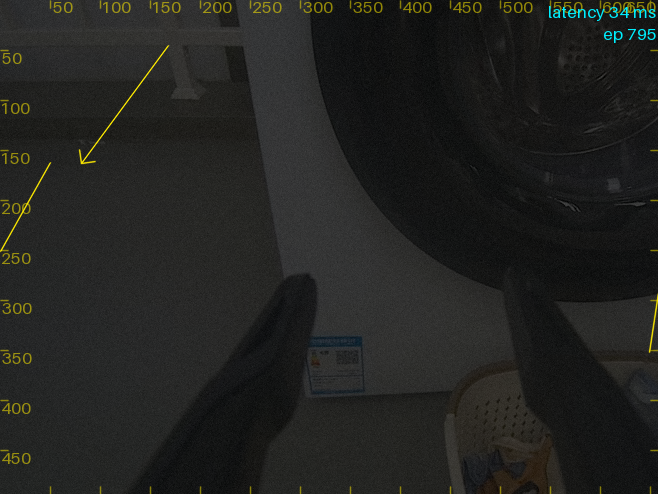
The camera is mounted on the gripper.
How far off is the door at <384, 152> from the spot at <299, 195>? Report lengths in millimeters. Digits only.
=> 86
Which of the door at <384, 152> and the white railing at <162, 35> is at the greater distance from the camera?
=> white railing
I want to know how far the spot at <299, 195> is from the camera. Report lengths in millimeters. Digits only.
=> 381
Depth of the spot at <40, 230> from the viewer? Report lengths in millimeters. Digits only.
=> 735
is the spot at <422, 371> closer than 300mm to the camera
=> No.
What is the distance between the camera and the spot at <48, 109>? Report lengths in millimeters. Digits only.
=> 898
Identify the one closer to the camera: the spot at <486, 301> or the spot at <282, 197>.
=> spot at <282, 197>
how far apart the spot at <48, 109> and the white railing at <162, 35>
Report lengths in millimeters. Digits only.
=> 241
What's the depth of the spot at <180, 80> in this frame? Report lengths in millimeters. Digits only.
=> 865
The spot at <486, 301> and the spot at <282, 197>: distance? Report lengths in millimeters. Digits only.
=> 213
